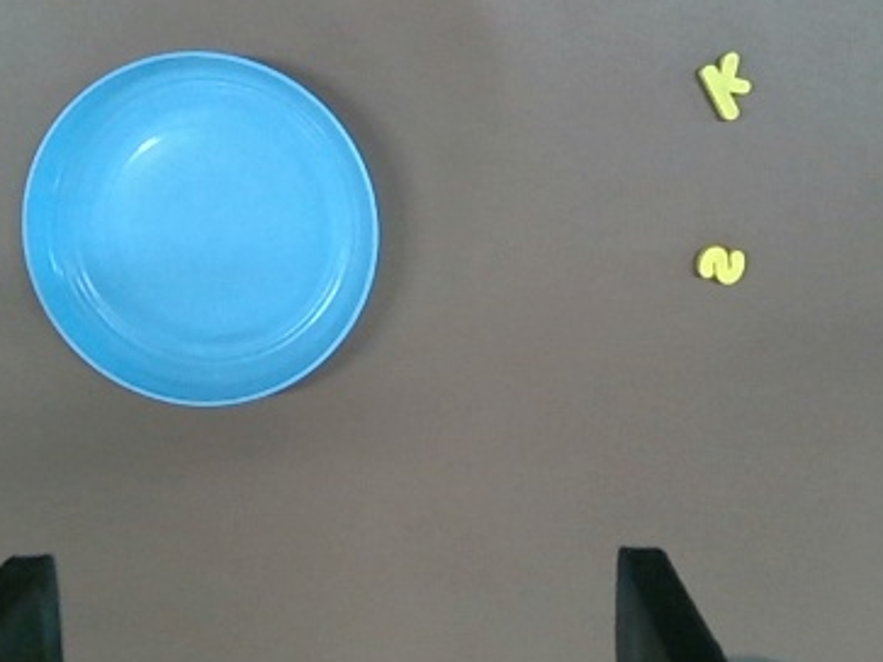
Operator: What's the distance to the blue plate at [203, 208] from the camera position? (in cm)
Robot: 53.6 centimeters.
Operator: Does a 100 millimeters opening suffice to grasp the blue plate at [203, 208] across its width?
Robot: No.
